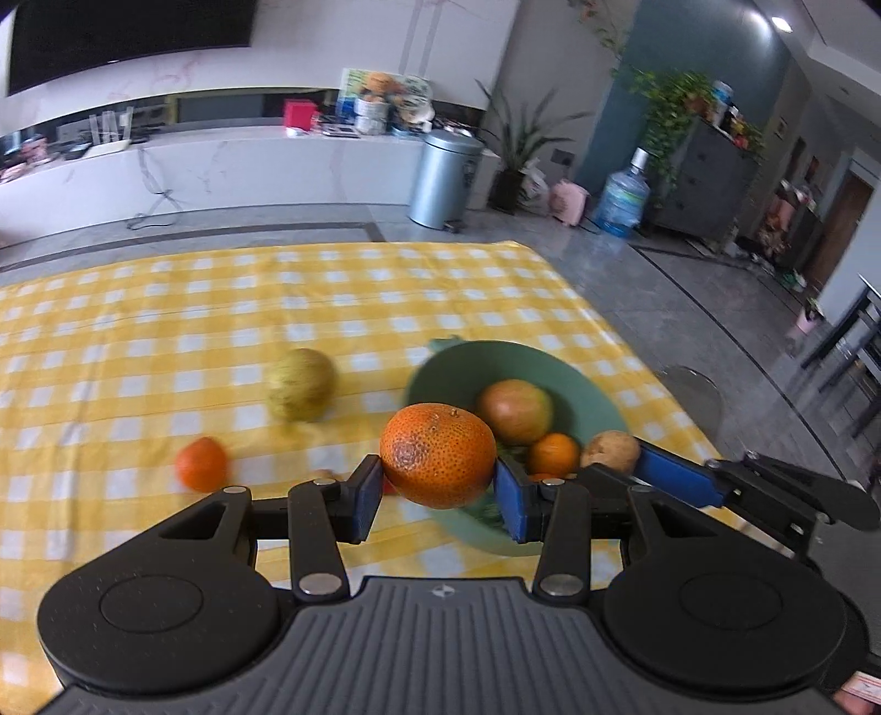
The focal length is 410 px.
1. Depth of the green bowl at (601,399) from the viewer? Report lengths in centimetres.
approx. 35.2 cm
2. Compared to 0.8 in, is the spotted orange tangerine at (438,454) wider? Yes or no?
yes
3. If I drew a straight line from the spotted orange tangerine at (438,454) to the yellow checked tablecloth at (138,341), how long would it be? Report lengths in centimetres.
approx. 40.5 cm
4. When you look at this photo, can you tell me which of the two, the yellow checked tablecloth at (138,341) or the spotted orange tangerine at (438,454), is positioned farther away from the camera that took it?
the yellow checked tablecloth
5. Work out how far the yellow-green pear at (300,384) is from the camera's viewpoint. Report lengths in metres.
approx. 0.313 m
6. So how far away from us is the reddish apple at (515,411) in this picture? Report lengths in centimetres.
approx. 34.0 cm
